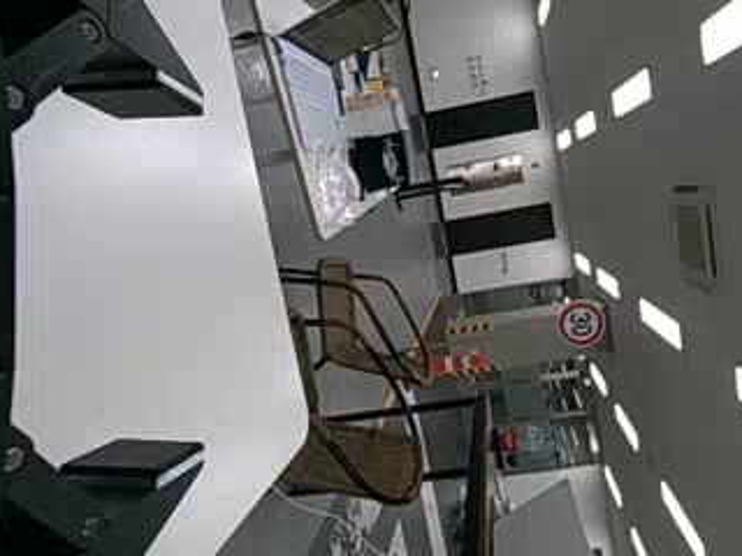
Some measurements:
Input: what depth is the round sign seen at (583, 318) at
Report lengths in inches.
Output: It's 190.7 inches away.
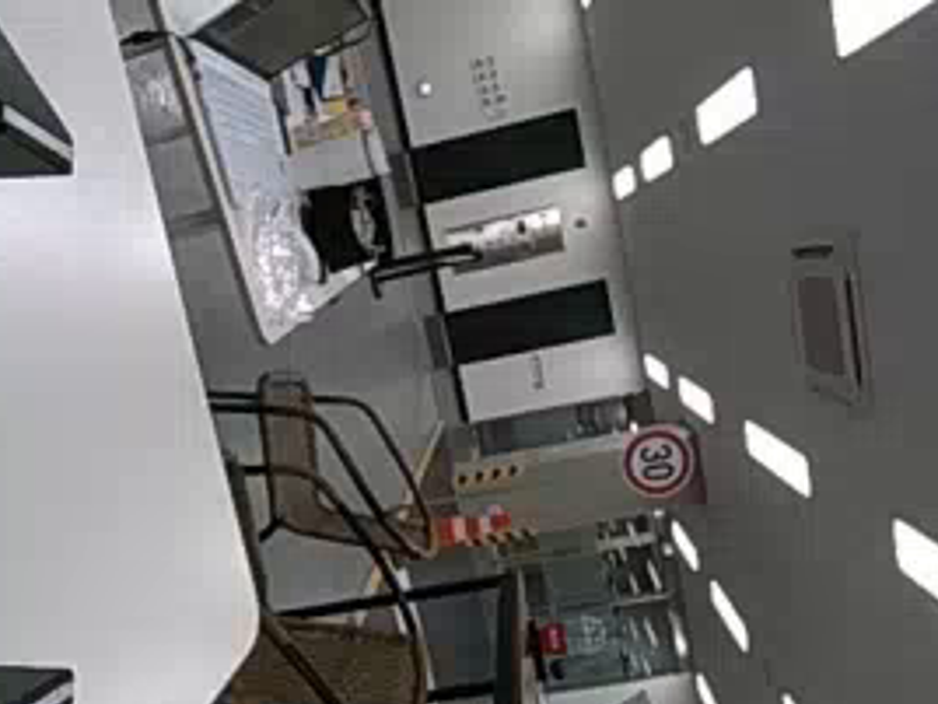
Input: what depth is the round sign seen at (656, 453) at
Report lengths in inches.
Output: It's 190.1 inches away.
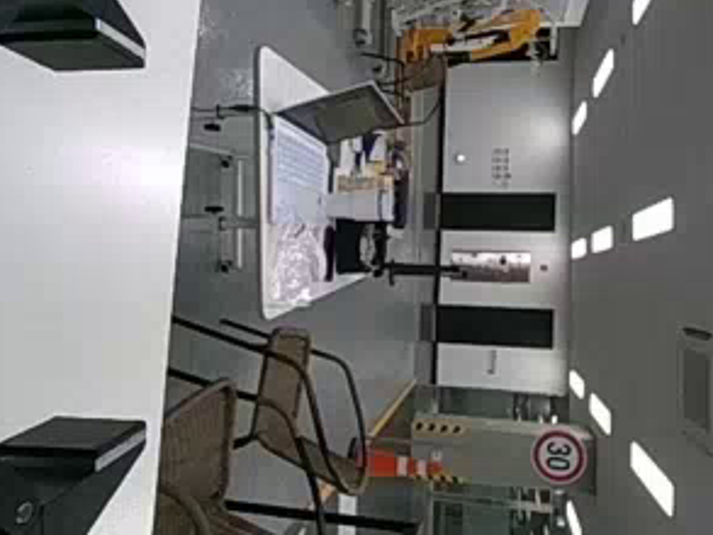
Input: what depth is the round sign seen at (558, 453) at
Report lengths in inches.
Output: It's 175.5 inches away.
